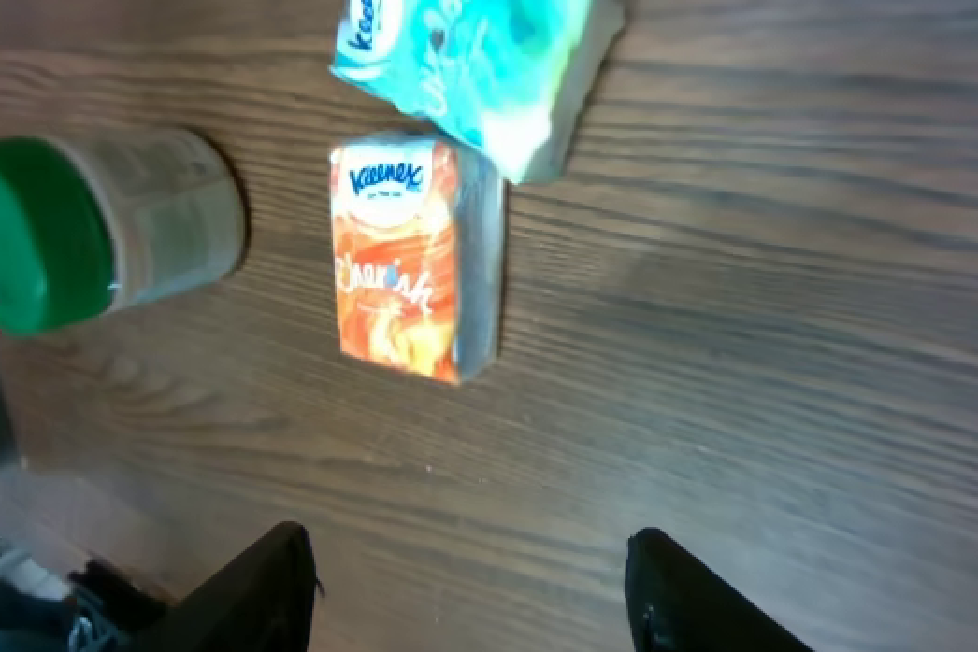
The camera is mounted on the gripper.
**For someone standing in front of the camera and facing it, is the green-lidded container located at (88, 223) to their right or left?**
Right.

**In a right-to-left scan of the image, is the green-lidded container located at (88, 223) met before or after the midpoint?**
After.

